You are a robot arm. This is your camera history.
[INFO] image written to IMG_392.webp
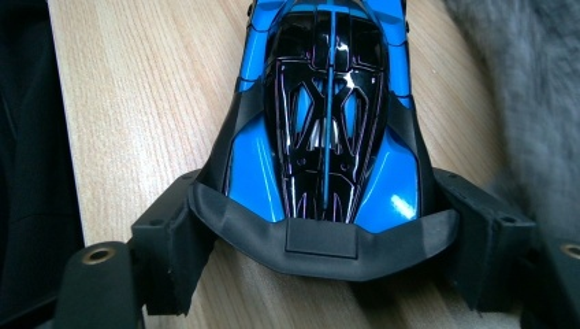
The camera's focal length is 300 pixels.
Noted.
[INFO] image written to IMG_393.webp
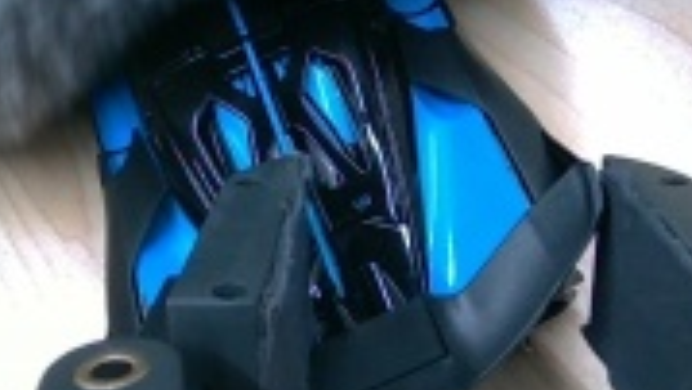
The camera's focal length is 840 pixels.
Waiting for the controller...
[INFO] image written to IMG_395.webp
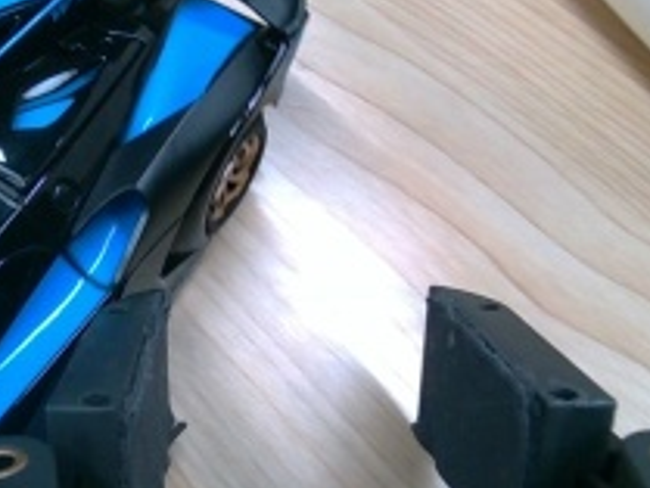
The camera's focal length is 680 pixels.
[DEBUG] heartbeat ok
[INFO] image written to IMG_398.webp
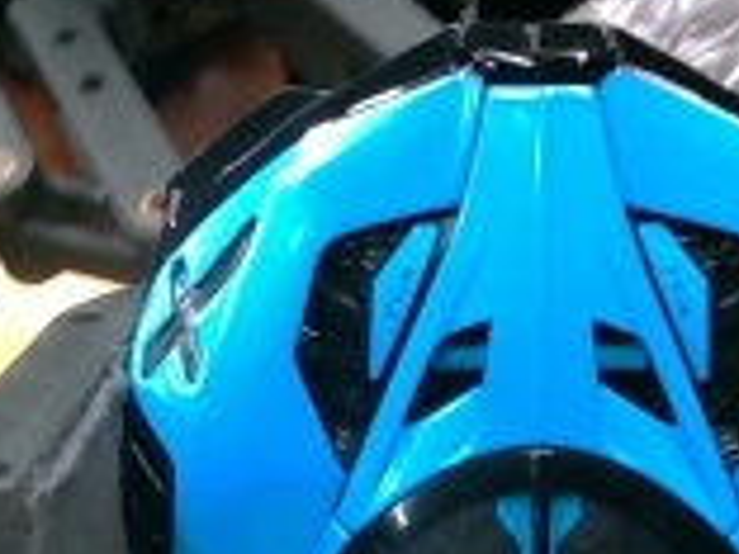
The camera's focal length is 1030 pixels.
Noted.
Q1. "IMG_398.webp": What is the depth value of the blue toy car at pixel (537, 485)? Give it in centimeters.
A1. Approx. 7.1 cm

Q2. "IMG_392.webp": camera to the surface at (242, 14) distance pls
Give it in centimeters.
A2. Approx. 15.6 cm

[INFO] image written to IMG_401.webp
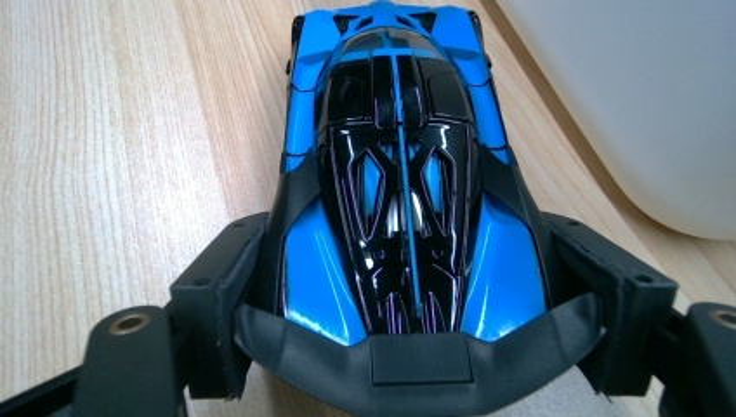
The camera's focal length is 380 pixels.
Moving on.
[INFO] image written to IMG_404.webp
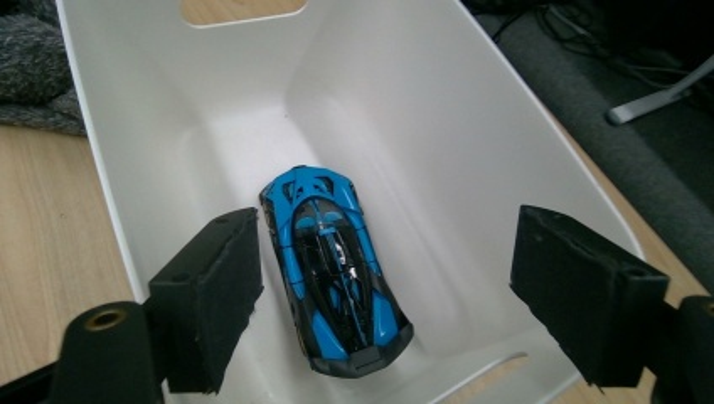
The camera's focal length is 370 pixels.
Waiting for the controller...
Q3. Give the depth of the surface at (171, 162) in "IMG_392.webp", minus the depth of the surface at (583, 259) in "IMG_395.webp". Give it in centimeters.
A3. -2.3 cm

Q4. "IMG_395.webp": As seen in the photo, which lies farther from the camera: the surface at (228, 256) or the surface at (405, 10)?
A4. The surface at (405, 10)

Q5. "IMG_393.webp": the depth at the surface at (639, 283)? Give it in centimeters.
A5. Approx. 8.2 cm

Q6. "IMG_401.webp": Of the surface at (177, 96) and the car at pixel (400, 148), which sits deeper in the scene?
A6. The surface at (177, 96)

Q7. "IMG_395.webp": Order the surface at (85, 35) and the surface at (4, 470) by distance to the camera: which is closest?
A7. The surface at (4, 470)

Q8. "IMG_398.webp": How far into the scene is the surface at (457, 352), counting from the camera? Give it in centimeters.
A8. Approx. 7.3 cm

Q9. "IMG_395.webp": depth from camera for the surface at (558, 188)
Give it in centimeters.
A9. Approx. 14.7 cm

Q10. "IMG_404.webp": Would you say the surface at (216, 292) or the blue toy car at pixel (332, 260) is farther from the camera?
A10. The blue toy car at pixel (332, 260)

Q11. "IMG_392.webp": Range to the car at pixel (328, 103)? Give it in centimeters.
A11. Approx. 8.2 cm

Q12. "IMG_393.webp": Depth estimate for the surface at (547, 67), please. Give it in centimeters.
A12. Approx. 15.4 cm

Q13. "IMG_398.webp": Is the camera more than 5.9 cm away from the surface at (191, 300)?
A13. Yes

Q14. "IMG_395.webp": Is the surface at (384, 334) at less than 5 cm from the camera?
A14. No

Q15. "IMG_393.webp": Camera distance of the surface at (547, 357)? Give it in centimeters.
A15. Approx. 12.6 cm

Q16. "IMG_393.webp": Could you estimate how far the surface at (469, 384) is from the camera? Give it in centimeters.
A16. Approx. 9.1 cm

